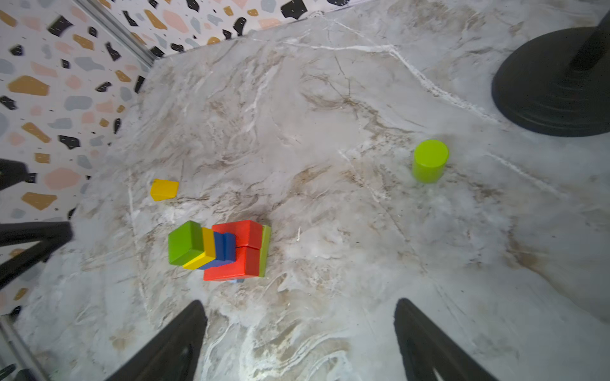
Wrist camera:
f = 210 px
- What sign is the lime green cylinder @ (430, 155)'s horizontal offset from centre if leftward counts as positive, positive or negative?
- negative
- If this photo were rotated 180 degrees, which side of the lime green cylinder @ (430, 155) would the green cube @ (187, 236) be on: left or right?
- right
